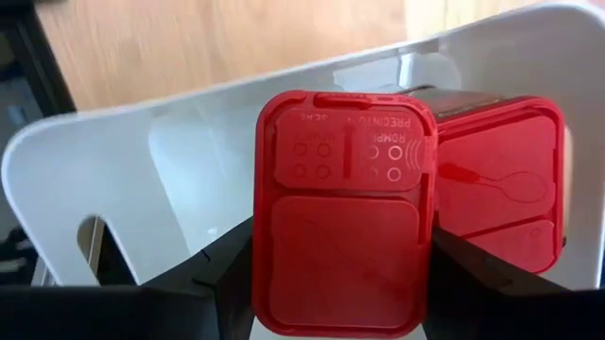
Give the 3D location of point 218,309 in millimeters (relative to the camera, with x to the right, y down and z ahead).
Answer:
(-17, 27, 60)

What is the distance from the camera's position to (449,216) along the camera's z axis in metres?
0.10

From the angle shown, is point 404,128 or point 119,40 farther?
point 119,40

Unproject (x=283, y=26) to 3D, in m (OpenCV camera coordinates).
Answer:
(-0.011, -0.075, 0.158)

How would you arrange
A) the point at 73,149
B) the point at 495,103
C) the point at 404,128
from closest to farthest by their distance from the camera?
the point at 404,128, the point at 495,103, the point at 73,149

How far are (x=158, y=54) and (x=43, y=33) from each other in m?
0.06

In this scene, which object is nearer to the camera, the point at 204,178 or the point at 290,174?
the point at 290,174

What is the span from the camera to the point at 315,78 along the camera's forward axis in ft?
0.54

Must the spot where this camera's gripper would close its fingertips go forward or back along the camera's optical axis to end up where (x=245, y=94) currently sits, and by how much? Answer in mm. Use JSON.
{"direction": "forward", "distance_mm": 58}

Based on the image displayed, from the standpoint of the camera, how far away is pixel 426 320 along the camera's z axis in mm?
84

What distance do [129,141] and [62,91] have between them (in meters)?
0.05

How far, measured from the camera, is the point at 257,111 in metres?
0.17

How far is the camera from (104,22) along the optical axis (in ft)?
0.51

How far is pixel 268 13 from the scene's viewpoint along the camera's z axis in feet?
0.51

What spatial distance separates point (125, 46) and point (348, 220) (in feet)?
0.51

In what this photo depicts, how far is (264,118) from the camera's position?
0.08 metres

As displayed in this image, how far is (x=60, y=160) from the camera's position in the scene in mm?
112

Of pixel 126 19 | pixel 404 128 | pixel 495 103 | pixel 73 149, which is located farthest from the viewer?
pixel 126 19

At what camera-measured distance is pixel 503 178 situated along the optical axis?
96 mm

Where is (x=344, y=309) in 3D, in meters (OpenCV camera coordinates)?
(0.010, 0.036, 0.079)

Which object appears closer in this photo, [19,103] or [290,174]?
[290,174]

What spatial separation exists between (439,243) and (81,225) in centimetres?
13.1

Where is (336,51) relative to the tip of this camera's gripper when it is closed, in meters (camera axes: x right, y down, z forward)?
(0.006, -0.082, 0.053)

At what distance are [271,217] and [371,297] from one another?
3.3cm

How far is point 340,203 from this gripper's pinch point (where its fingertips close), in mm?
34

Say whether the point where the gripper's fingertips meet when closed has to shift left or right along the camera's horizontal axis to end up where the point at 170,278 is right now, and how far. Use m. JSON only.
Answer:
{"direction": "left", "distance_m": 0.038}
